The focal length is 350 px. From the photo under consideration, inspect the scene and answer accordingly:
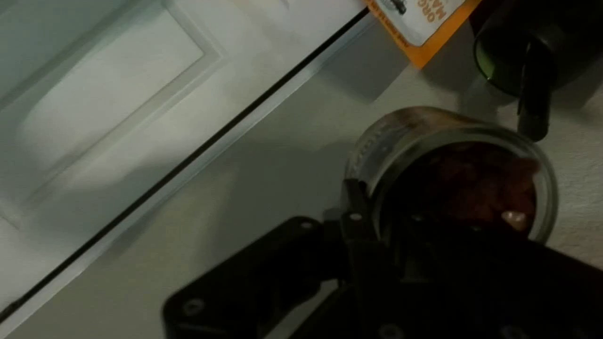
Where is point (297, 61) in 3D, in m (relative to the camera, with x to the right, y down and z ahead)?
(-0.014, -0.273, 0.863)

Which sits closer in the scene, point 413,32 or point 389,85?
point 413,32

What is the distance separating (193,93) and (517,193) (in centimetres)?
74.9

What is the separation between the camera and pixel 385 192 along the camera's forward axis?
16.1 cm

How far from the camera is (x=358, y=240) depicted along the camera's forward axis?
109 millimetres

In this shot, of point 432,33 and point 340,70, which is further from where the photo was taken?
point 340,70

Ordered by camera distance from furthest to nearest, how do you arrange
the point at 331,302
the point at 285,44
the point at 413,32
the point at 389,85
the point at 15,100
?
the point at 285,44
the point at 15,100
the point at 389,85
the point at 413,32
the point at 331,302

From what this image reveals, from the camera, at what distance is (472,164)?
0.172 m

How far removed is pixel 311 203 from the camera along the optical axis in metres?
0.561

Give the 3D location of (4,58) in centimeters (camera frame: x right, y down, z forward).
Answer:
(-57.4, -21.7, 66.4)

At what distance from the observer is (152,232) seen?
701 millimetres

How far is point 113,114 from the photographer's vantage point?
0.749 meters

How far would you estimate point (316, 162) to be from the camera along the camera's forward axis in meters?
0.600

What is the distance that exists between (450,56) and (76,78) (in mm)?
729

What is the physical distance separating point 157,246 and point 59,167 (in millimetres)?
285

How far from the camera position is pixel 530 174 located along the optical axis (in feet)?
0.547

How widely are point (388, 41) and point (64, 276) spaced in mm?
838

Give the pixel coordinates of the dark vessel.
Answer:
(565, 52)
